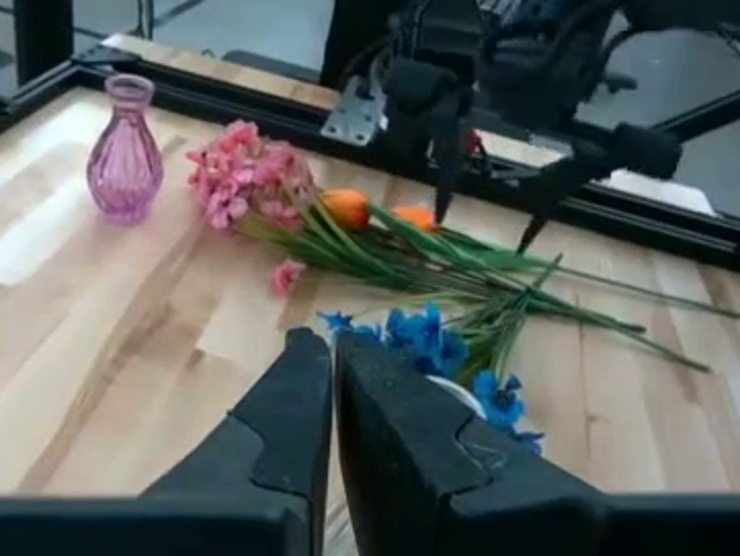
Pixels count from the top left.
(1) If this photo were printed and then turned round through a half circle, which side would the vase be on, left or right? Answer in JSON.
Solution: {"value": "right"}
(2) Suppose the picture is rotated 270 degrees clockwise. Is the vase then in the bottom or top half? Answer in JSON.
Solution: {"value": "bottom"}
